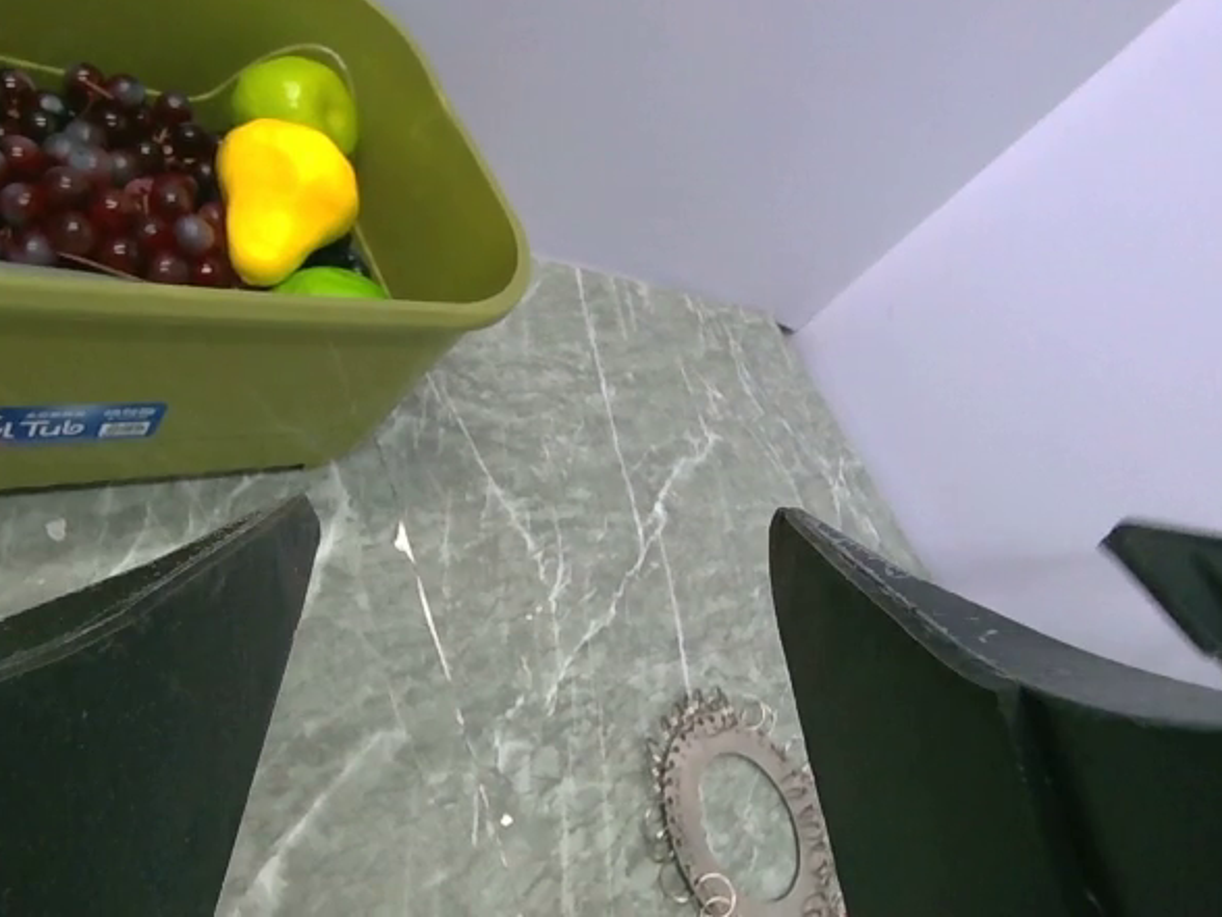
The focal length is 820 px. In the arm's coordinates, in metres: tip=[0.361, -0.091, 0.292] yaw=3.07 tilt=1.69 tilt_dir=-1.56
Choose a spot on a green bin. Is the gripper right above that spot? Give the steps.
Green bin: pixel (269, 381)
Going straight down, the gripper lands at: (155, 914)
Error right in the picture ≈ -0.045 m, after correcting for the viewing angle (in raw pixels, the point is right of the landing spot)
Error up in the picture ≈ 0.172 m
Picture right, in the arm's axes = (cos(yaw), sin(yaw)) = (cos(3.07), sin(3.07)) = (-0.997, 0.072)
Picture up, in the arm's axes = (-sin(yaw), cos(yaw)) = (-0.072, -0.997)
Move = error right × picture right + error up × picture up = -0.045 × (-0.997, 0.072) + 0.172 × (-0.072, -0.997) = (0.032, -0.175) m
New position = tip + move = (0.361, -0.091) + (0.032, -0.175) = (0.393, -0.266) m
Distance to move = √(0.032² + (-0.175)²) = 0.178 m
Lined up (within 0.02 m)? 0.178 ≥ 0.02, so no
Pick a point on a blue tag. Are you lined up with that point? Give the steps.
Blue tag: pixel (52, 423)
Going straight down, the gripper lands at: (155, 914)
Error right in the picture ≈ -0.111 m
Error up in the picture ≈ 0.129 m
Picture right, in the arm's axes = (cos(yaw), sin(yaw)) = (cos(3.07), sin(3.07)) = (-0.997, 0.072)
Picture up, in the arm's axes = (-sin(yaw), cos(yaw)) = (-0.072, -0.997)
Move = error right × picture right + error up × picture up = -0.111 × (-0.997, 0.072) + 0.129 × (-0.072, -0.997) = (0.101, -0.137) m
New position = tip + move = (0.361, -0.091) + (0.101, -0.137) = (0.462, -0.228) m
Distance to move = √(0.101² + (-0.137)²) = 0.170 m
Lined up (within 0.02 m)? 0.170 ≥ 0.02, so no
